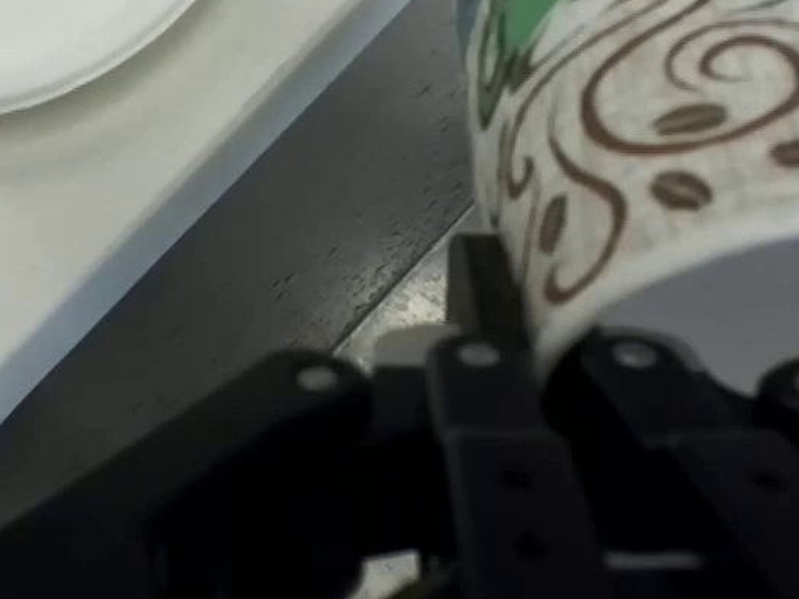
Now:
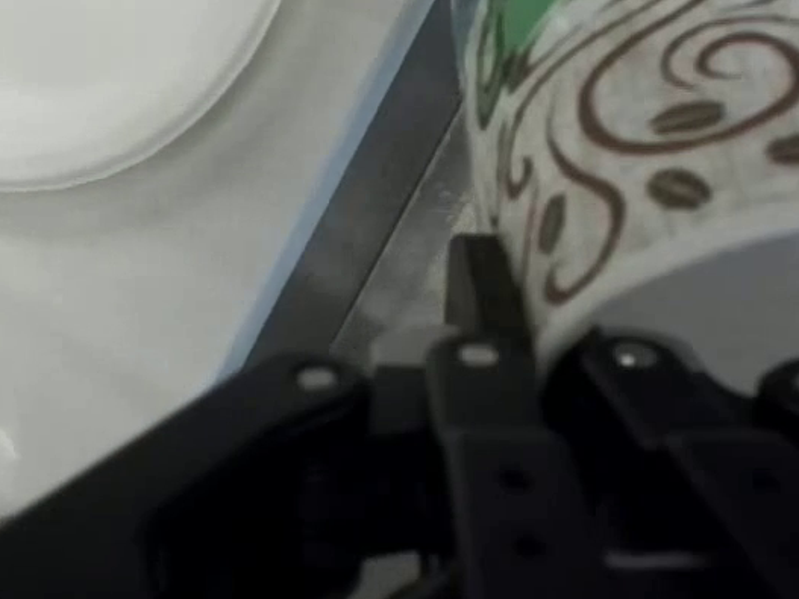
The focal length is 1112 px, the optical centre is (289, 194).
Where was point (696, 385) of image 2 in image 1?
on the gripper
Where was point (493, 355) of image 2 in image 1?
on the gripper
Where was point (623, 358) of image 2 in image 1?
on the gripper
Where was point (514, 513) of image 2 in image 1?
on the gripper
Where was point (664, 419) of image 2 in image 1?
on the gripper
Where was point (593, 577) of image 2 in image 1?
on the gripper
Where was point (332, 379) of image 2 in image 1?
on the gripper
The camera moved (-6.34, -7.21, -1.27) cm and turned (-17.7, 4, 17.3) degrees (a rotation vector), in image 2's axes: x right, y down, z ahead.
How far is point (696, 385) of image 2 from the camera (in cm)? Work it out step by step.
Same point in image 1: it moves with the camera, so can't triangulate
Depth ~ 12.2 cm
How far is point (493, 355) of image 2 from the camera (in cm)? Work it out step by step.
Same point in image 1: it moves with the camera, so can't triangulate
Depth ~ 12.8 cm
